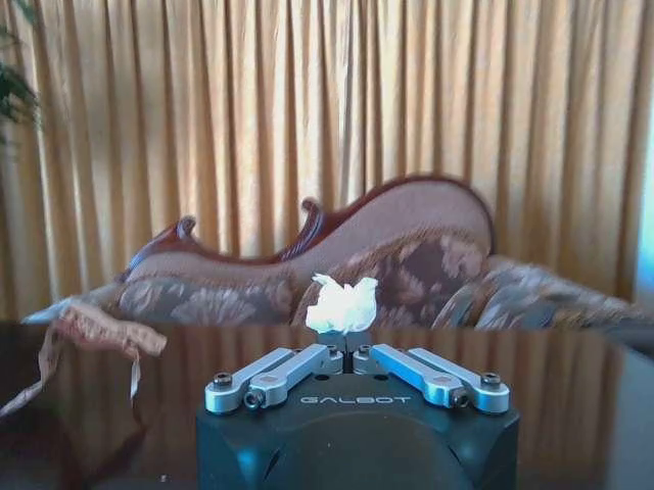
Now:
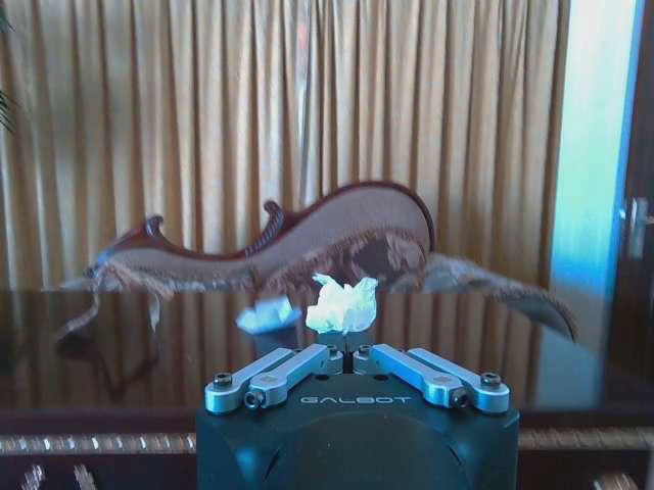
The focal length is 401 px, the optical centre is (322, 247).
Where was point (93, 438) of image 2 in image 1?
out of view
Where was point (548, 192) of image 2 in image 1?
[629, 182]
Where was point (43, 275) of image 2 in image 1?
[82, 277]
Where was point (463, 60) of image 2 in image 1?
[526, 34]
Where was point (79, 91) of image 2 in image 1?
[112, 88]
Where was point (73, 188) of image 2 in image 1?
[108, 188]
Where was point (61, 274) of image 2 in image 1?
[100, 277]
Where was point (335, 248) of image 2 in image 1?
[382, 251]
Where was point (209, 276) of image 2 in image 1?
[243, 282]
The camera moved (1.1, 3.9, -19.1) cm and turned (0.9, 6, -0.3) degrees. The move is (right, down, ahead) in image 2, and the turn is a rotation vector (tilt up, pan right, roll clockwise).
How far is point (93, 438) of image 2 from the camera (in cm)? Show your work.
In image 1: out of view, so can't triangulate
Depth by eye ≈ 35.8 cm
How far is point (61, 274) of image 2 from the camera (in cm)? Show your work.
In image 1: (100, 277)
Lens distortion: small
Without the rotation = (100, 277) rotated by (-0.9, -6, 0.3) degrees = (41, 284)
Parallax in x = 41 − 61 = -20 px
Pixels from centre = 41 − 322 = -281 px
Depth = (focal length × move right − pixels from centre × move ahead) ÷ parallax = (401 × 1.1 − (-281) × (-19.1)) ÷ (-20) = (441.1 − 5367.1) ÷ (-20) = -4926 ÷ (-20) = 246.3 cm
